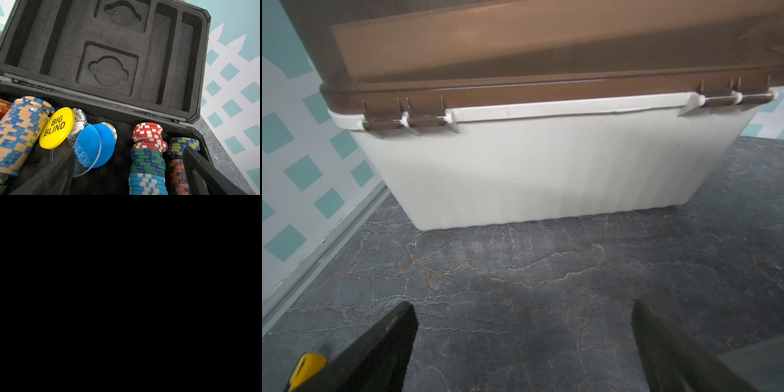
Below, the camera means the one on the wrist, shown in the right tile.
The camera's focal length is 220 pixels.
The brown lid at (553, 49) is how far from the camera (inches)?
4.8 inches.
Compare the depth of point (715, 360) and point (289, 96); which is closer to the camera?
Point (715, 360).
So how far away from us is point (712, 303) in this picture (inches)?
7.3 inches.
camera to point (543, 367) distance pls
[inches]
6.3 inches.
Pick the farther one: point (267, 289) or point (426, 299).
Point (267, 289).
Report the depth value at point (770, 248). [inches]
8.6 inches.
